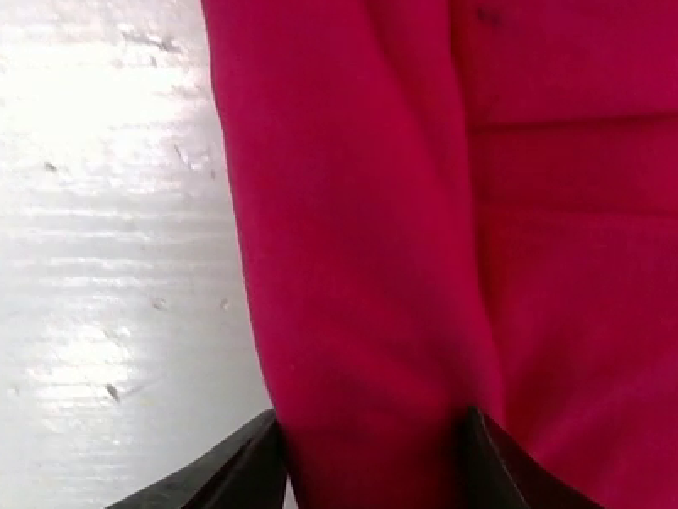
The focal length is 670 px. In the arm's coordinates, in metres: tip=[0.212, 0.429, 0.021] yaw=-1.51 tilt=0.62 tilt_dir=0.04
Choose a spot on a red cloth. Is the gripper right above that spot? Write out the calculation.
Red cloth: pixel (595, 195)
Where the gripper would land: (373, 430)
Gap right in the image ≈ 0.048 m
Gap up in the image ≈ 0.052 m
Image right, in the arm's axes = (cos(yaw), sin(yaw)) = (cos(-1.51), sin(-1.51)) = (0.061, -0.998)
Image up, in the arm's axes = (-sin(yaw), cos(yaw)) = (0.998, 0.061)
Move = gap right × image right + gap up × image up = 0.048 × (0.061, -0.998) + 0.052 × (0.998, 0.061) = (0.055, -0.045) m
Goal = tip + move = (0.212, 0.429) + (0.055, -0.045) = (0.267, 0.384) m
Length of the move = √(0.055² + (-0.045)²) = 0.071 m
Lined up (within 0.02 m)? 0.071 ≥ 0.02, so no
